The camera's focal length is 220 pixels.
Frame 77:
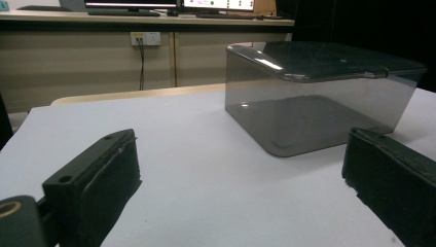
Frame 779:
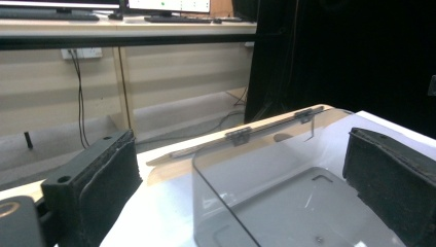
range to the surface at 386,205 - 74 millimetres
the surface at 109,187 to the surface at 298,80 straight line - 1492 millimetres
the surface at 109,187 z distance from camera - 71 millimetres
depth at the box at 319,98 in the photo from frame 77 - 238 millimetres
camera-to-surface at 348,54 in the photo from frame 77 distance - 306 millimetres
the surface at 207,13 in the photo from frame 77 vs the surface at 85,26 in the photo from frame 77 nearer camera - the surface at 85,26 in the photo from frame 77
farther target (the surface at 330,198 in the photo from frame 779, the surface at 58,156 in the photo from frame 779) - the surface at 58,156 in the photo from frame 779
